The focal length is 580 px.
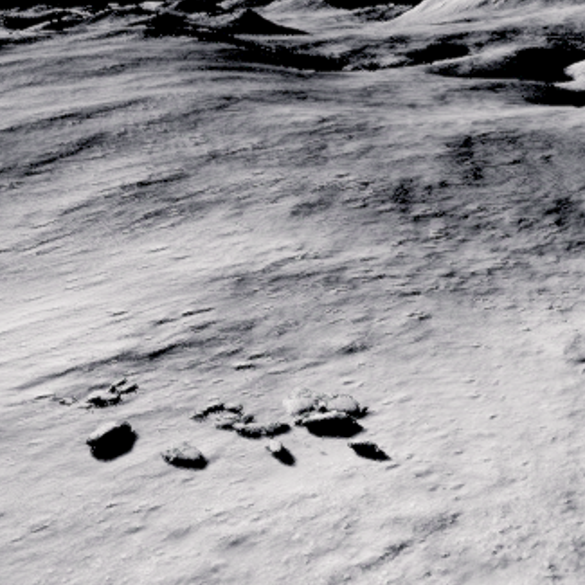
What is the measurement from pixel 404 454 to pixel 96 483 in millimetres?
7178

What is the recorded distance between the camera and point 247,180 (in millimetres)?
50497

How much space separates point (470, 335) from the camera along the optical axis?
2221 cm

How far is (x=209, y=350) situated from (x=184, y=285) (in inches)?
315

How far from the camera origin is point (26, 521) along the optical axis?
476 inches

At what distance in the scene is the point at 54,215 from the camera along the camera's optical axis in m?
48.5

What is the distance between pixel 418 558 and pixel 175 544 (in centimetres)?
449

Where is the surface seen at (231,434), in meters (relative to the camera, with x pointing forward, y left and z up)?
(15.46, 1.60, -3.74)

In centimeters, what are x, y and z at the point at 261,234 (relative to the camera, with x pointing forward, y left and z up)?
(3734, 193, 380)

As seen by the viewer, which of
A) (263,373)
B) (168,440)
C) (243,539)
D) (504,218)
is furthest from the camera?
(504,218)

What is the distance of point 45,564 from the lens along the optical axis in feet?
35.2

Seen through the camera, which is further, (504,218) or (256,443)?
(504,218)

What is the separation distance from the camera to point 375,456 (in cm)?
1390

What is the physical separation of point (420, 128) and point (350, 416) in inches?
2124

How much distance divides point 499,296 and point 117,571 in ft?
69.6

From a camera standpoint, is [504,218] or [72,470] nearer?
[72,470]

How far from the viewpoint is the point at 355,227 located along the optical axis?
3795 cm

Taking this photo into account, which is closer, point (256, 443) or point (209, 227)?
point (256, 443)

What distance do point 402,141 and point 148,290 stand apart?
3830cm

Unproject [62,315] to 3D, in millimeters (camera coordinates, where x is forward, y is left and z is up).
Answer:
(26712, 10449, -1015)

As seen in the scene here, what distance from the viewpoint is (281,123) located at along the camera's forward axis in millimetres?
69733

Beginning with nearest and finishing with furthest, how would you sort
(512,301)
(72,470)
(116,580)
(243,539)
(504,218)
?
(116,580)
(243,539)
(72,470)
(512,301)
(504,218)

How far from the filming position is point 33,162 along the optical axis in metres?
63.9
